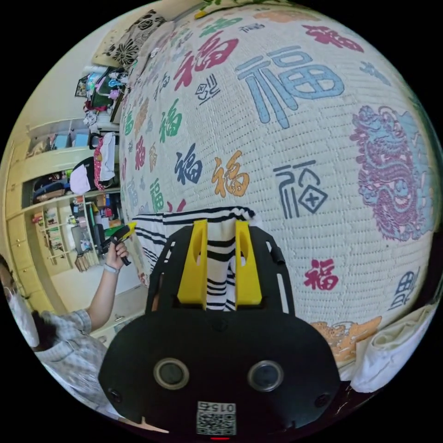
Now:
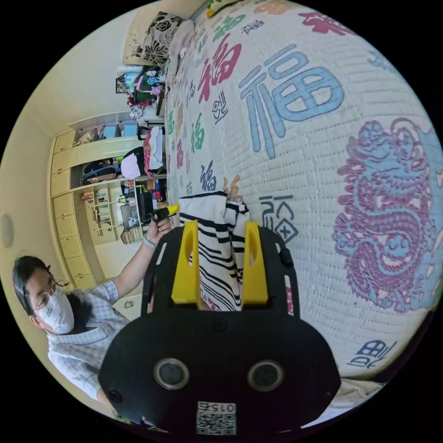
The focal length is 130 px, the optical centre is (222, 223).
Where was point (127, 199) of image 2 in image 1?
[77, 219]
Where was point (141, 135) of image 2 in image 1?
[92, 144]
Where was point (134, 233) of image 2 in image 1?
[88, 258]
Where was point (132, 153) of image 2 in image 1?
[82, 165]
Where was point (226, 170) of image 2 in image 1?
[219, 149]
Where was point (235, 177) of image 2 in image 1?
[234, 153]
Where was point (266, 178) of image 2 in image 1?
[280, 148]
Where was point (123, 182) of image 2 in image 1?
[72, 200]
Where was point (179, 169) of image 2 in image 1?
[139, 169]
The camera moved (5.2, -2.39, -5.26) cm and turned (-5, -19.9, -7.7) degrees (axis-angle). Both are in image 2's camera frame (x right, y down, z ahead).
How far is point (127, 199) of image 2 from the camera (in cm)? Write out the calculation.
Same point in image 1: (77, 219)
Lens distortion: too large to triangulate
Depth by eye ≈ 169.4 cm
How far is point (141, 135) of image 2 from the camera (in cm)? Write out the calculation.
Same point in image 1: (92, 144)
Lens distortion: too large to triangulate
Depth by eye ≈ 102.0 cm
